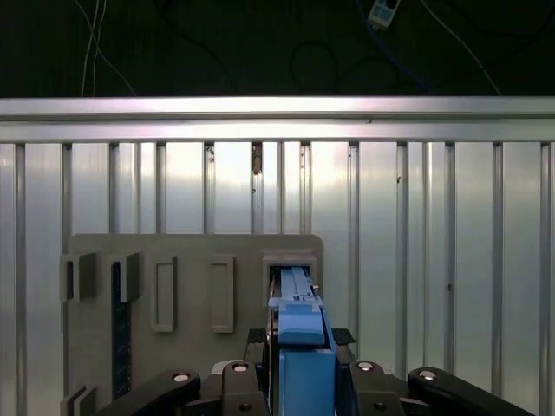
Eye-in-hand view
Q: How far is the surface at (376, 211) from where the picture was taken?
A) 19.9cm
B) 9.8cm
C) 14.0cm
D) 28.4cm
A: D)
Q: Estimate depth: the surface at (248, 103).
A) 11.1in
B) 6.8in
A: A)
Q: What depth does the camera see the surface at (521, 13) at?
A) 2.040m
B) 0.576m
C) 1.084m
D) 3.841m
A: C)
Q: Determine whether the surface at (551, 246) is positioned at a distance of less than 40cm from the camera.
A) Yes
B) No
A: A)
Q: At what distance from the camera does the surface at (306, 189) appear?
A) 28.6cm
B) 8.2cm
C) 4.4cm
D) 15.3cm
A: A)
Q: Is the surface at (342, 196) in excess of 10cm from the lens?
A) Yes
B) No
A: A)
